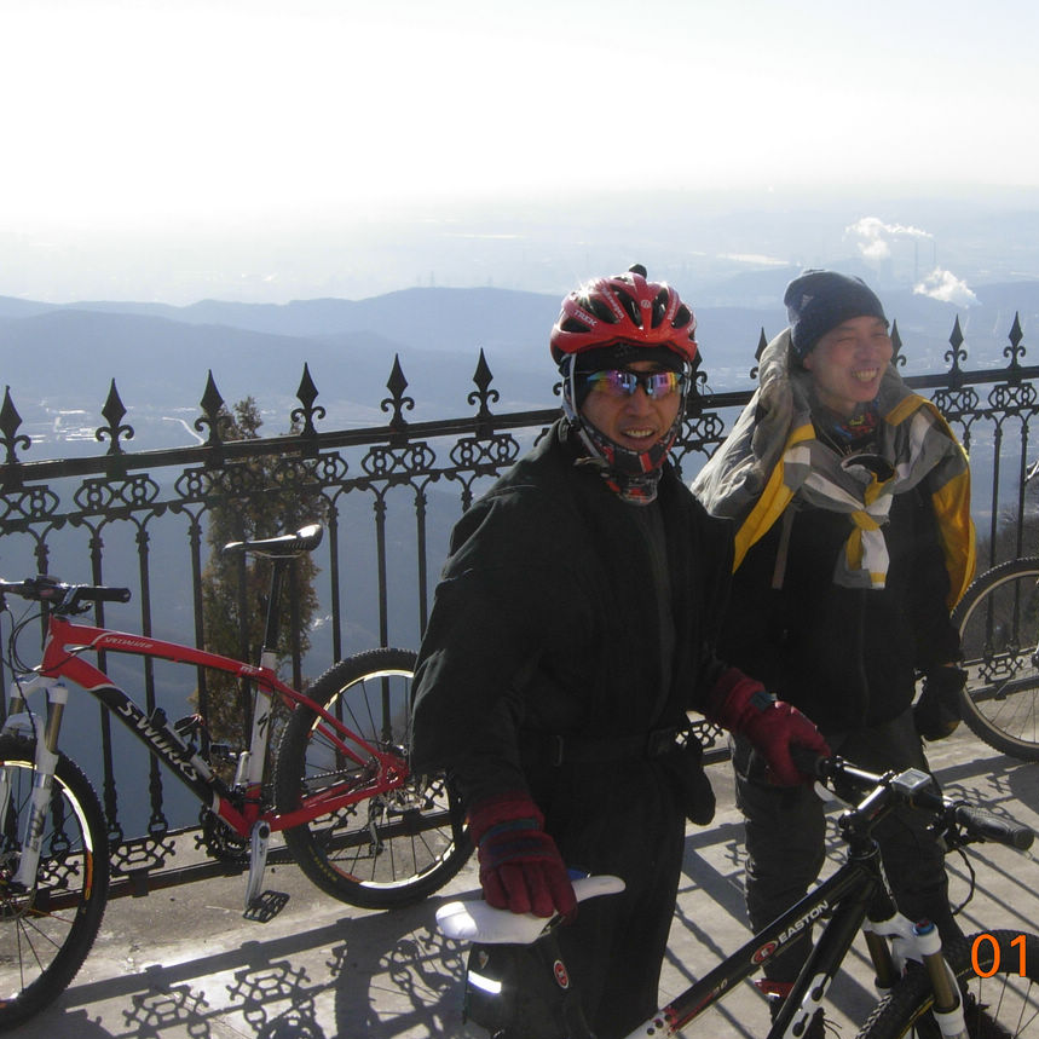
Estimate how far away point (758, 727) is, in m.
3.125
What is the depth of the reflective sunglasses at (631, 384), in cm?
286.0
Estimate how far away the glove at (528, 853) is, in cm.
263.0
